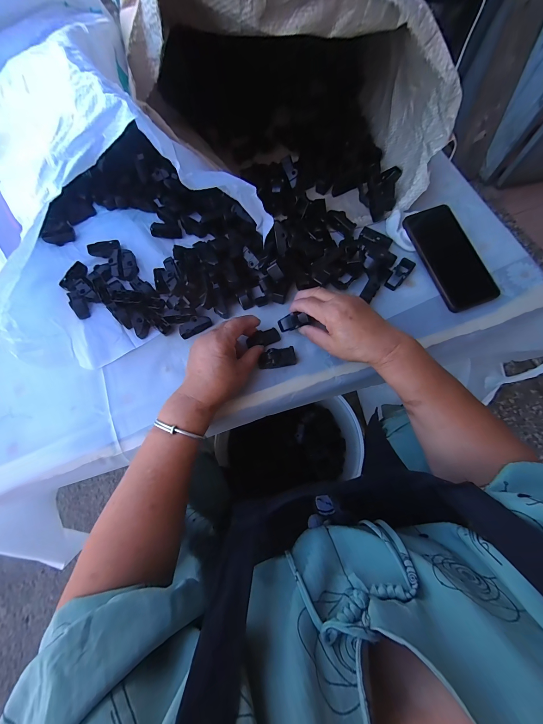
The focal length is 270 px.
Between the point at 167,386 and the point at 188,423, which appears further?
the point at 167,386

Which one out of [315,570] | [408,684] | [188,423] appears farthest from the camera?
[188,423]

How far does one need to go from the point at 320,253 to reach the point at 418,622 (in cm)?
39.2

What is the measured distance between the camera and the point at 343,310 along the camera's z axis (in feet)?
1.00

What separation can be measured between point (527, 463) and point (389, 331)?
177mm

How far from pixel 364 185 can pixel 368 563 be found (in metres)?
0.53

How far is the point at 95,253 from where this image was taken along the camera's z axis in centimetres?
41.5

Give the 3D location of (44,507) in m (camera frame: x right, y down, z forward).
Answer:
(-0.357, 0.229, 0.420)

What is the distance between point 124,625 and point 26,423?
292mm

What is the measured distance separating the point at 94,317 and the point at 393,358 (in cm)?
41.7

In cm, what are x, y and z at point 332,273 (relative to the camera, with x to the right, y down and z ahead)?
(8.9, -13.1, 39.2)

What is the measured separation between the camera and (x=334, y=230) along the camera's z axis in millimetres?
440

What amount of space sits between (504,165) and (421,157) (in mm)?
1001

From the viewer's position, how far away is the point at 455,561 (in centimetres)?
22.9

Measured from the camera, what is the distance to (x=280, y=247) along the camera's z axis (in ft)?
1.31

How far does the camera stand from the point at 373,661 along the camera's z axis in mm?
191

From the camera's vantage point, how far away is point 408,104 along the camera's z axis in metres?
0.43

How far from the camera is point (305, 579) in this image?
0.23 m

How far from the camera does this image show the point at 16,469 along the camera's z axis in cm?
32.9

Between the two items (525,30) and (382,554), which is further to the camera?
(525,30)

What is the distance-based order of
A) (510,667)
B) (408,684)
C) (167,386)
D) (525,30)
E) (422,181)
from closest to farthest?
(510,667)
(408,684)
(167,386)
(422,181)
(525,30)

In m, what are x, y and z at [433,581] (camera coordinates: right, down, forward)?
(0.122, 0.166, 0.202)

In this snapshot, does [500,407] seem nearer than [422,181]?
No
